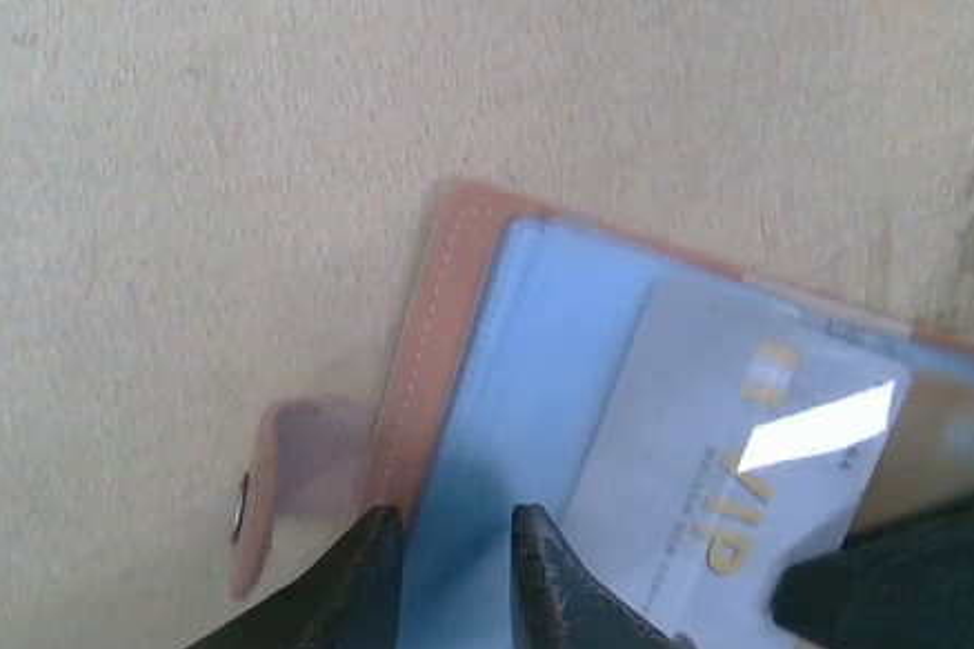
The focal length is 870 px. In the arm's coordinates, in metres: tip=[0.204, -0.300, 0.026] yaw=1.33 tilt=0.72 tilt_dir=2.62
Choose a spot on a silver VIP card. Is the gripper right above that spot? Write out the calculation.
Silver VIP card: pixel (714, 485)
Spot straight below the gripper: (445, 509)
Gap right in the image ≈ 0.052 m
Gap up in the image ≈ 0.002 m
Image right, in the arm's axes = (cos(yaw), sin(yaw)) = (cos(1.33), sin(1.33)) = (0.238, 0.971)
Image up, in the arm's axes = (-sin(yaw), cos(yaw)) = (-0.971, 0.238)
Move = gap right × image right + gap up × image up = 0.052 × (0.238, 0.971) + 0.002 × (-0.971, 0.238) = (0.010, 0.051) m
New position = tip + move = (0.204, -0.300) + (0.010, 0.051) = (0.214, -0.249) m
Distance to move = √(0.010² + 0.051²) = 0.052 m
Lined up (within 0.02 m)? 0.052 ≥ 0.02, so no
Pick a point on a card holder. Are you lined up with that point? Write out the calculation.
Card holder: pixel (550, 372)
Spot straight below the gripper: (445, 509)
Gap right in the image ≈ 0.019 m
Gap up in the image ≈ 0.025 m
Image right, in the arm's axes = (cos(yaw), sin(yaw)) = (cos(1.33), sin(1.33)) = (0.238, 0.971)
Image up, in the arm's axes = (-sin(yaw), cos(yaw)) = (-0.971, 0.238)
Move = gap right × image right + gap up × image up = 0.019 × (0.238, 0.971) + 0.025 × (-0.971, 0.238) = (-0.020, 0.024) m
New position = tip + move = (0.204, -0.300) + (-0.020, 0.024) = (0.184, -0.276) m
Distance to move = √((-0.020)² + 0.024²) = 0.031 m
Lined up (within 0.02 m)? 0.031 ≥ 0.02, so no
